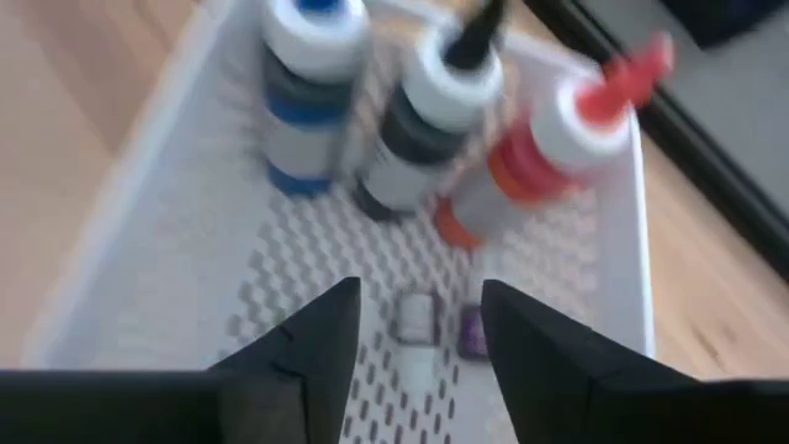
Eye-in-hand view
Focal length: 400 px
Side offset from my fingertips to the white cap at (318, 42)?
Left 3.0 centimetres
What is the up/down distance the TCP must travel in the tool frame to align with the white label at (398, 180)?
Up 1.7 centimetres
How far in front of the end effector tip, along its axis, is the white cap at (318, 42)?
2.3 centimetres
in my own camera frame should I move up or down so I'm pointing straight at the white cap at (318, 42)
Up
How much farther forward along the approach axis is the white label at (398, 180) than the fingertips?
5.7 centimetres
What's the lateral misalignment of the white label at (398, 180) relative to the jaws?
Left 0.8 centimetres
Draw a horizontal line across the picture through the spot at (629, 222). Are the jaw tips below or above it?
Below
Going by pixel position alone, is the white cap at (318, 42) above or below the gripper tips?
Above
